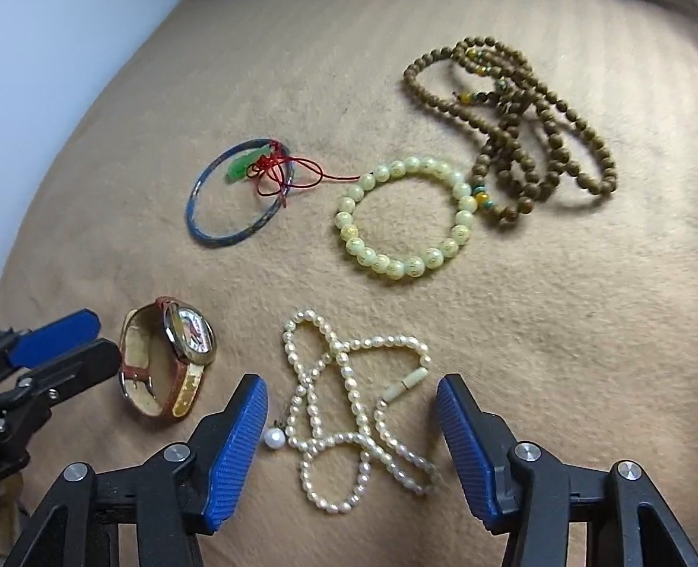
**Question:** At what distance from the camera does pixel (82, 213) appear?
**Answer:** Around 25.7cm.

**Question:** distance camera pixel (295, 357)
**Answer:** I'd estimate 14.5cm.

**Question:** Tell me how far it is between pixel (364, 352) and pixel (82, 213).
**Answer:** Roughly 28.4cm.

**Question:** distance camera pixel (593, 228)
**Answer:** That's 12.4cm.

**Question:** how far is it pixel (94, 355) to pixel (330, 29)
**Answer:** Close to 26.5cm.

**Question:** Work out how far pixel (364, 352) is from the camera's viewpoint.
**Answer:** Pixel (364, 352) sits about 13.8cm away.

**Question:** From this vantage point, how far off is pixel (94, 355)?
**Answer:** Estimated at 12.9cm.

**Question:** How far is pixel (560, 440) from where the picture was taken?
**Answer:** I'd estimate 10.3cm.

